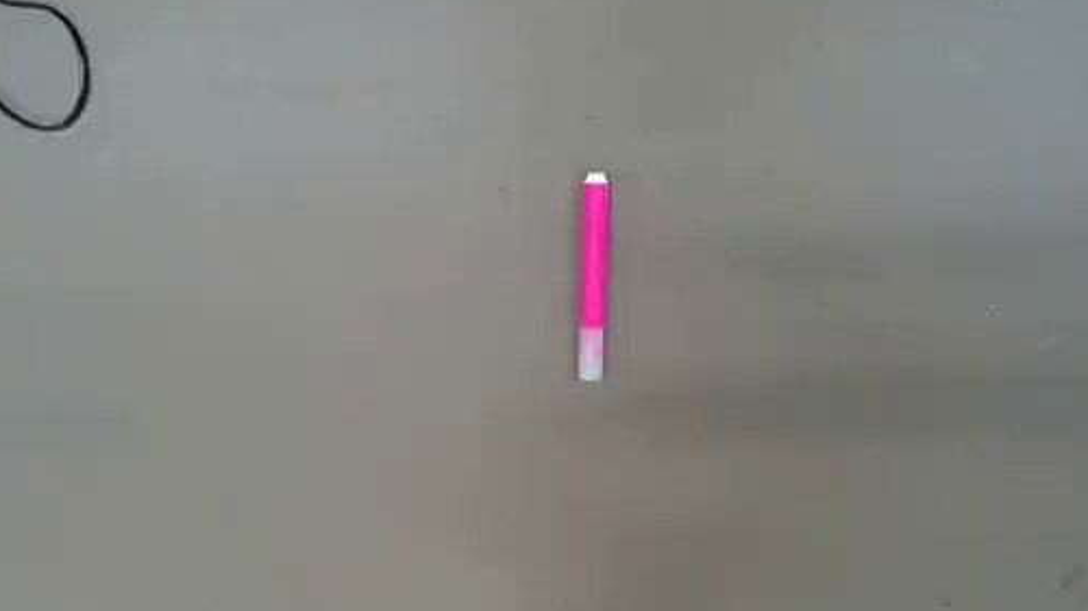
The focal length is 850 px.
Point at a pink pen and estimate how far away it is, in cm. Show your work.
Position in the image: (592, 272)
Endpoints: (590, 381), (598, 173)
Size in pixels = sqrt((598 - 590)**2 + (381 - 173)**2) = 208 px
Real size ~ 13.5 cm
Distance from the camera = focal length * real size / size in pixels = 850 * 13.5 / 208 = 55.2 cm
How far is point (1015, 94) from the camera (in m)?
0.513
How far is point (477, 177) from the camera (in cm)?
53.9
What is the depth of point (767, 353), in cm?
55.8
